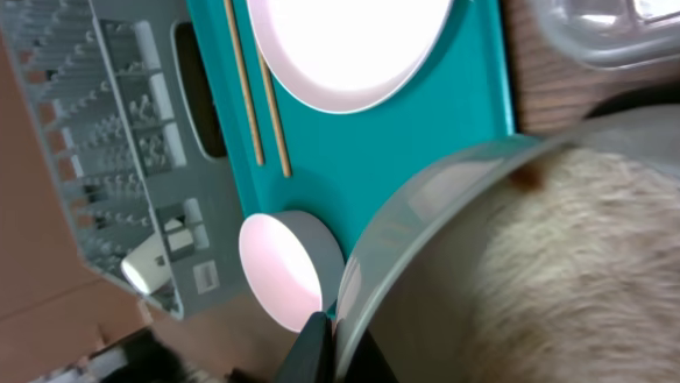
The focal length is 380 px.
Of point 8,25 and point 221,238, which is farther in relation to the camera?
point 8,25

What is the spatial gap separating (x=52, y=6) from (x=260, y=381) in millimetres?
675

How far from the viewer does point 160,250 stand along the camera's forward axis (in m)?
0.485

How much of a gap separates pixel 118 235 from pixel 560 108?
0.824m

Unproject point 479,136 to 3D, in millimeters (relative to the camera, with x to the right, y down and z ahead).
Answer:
(87, -34, 239)

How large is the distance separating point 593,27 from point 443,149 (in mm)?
104

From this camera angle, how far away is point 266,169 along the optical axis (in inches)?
15.78

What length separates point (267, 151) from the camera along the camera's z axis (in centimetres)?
39.1

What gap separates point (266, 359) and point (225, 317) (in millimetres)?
102

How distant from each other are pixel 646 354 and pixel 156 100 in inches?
16.70

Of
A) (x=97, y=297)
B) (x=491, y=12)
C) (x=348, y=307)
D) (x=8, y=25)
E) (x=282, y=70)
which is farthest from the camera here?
(x=97, y=297)

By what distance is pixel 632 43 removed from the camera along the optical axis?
6.90 inches

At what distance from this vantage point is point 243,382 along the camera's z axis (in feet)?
2.012

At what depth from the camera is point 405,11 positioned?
240 mm

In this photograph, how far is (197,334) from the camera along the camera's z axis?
0.700m

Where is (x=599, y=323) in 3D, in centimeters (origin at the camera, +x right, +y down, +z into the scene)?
(8.5, 4.3, 12.4)

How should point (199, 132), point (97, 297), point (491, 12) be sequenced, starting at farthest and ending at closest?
1. point (97, 297)
2. point (199, 132)
3. point (491, 12)

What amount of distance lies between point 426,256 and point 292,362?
65 millimetres

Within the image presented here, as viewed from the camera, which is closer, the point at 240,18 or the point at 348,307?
the point at 348,307

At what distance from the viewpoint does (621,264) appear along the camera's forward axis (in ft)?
0.392

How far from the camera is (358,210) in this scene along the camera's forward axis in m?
0.327

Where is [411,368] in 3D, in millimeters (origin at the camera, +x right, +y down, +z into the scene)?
(25, 61, 129)

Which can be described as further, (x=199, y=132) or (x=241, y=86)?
(x=199, y=132)
